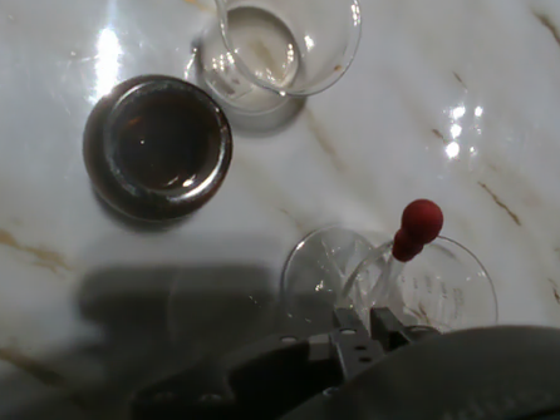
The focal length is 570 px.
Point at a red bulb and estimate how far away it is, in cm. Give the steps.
Pixel: (418, 226)
Edges: (401, 225), (435, 238)
Size in the image = √((435 - 401)² + (238 - 225)²) = 36 px
Physical size ≈ 1.2 cm
Distance = focal length × physical size / size in the image = 570 × 1.2 / 36 = 19.0 cm
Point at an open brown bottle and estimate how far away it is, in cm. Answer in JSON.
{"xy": [158, 144], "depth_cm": 19.4}
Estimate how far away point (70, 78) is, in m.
0.270
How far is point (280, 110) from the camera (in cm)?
29.9
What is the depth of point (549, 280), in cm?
35.1
